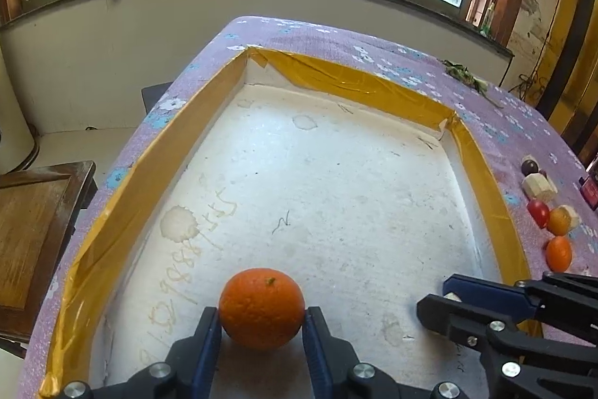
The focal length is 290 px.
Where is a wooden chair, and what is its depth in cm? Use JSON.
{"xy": [10, 226], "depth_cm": 47.3}
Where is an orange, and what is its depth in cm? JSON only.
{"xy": [263, 308], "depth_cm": 10.4}
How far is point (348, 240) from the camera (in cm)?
16.7
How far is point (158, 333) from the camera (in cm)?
12.2
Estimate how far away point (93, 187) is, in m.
0.618
